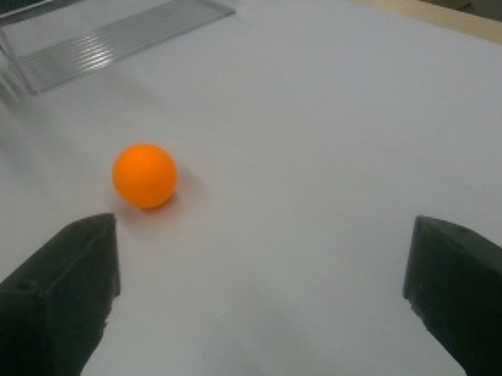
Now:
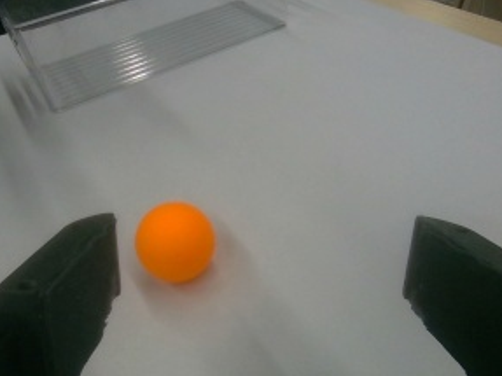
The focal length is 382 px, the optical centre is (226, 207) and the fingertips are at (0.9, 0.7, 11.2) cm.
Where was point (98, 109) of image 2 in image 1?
[74, 89]
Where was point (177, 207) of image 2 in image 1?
[147, 146]
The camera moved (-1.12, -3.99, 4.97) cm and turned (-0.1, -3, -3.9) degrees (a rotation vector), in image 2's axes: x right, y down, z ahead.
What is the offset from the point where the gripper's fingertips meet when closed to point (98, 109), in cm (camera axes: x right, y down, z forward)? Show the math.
Match in image 1: (74, 89)
Lens distortion: small
Corrected for the turn = (74, 89) rotated by (0.1, 3, 3.9) degrees = (105, 81)
Disparity in y = 81 - 109 = -28 px
Pixels from centre = 81 - 207 = -126 px
Depth = (focal length * move down - pixels from centre * move ahead) / disparity = (382 * (-3.99) - (-126) * 4.97) / (-28) = (-1524.18 - (-626.22)) / (-28) = -897.96 / (-28) = 32.1 cm
Right of the camera = (x - centre x) * depth / focal length = (98 - 226) * 32.1 / 382 = -10.8 cm
Down from the camera = (y - centre y) * depth / focal length = (109 - 207) * 32.1 / 382 = -8.2 cm
From the fingertips = (right, down, depth) - fingertips = (-10.8, -8.2, 32.1) - (0.9, 0.7, 11.2) = (-11.7, -8.9, 20.9) cm
Between the fingers? no
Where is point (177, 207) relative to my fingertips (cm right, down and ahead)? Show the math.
Match in image 1: (147, 146)
Lens distortion: small
Corrected for the turn = (147, 146) rotated by (0.1, 3, 3.9) degrees = (172, 141)
Disparity in y = 141 - 207 = -66 px
Pixels from centre = 141 - 207 = -66 px
Depth = (focal length * move down - pixels from centre * move ahead) / disparity = (382 * (-3.99) - (-66) * 4.97) / (-66) = (-1524.18 - (-328.02)) / (-66) = -1196.16 / (-66) = 18.1 cm
Right of the camera = (x - centre x) * depth / focal length = (177 - 226) * 18.1 / 382 = -2.3 cm
Down from the camera = (y - centre y) * depth / focal length = (207 - 207) * 18.1 / 382 = 0.0 cm
From the fingertips = (right, down, depth) - fingertips = (-2.3, 0.0, 18.1) - (0.9, 0.7, 11.2) = (-3.2, -0.7, 6.9) cm
Between the fingers? no
